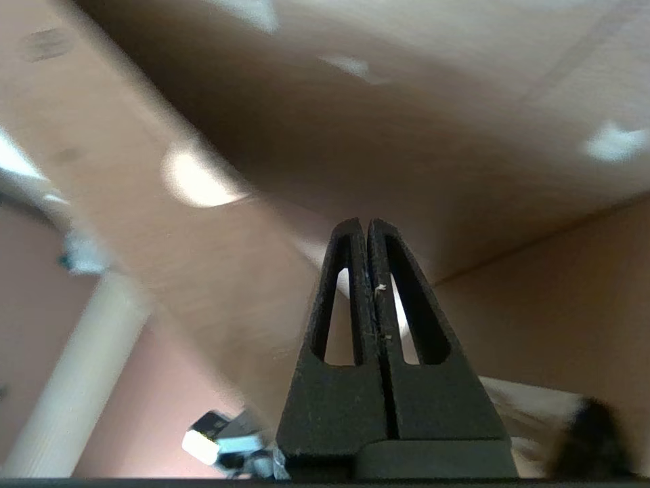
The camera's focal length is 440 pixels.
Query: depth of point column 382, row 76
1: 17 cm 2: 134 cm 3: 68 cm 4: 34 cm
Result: 1
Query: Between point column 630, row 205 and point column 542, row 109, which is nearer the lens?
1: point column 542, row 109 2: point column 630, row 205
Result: 1
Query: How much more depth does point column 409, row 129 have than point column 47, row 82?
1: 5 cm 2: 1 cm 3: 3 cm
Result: 1
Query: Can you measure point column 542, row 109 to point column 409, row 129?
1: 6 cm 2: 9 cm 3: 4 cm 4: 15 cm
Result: 1
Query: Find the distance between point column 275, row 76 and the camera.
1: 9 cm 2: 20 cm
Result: 2
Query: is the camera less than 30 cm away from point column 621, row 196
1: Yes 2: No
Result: 1
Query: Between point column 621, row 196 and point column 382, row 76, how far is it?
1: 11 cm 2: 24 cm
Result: 1
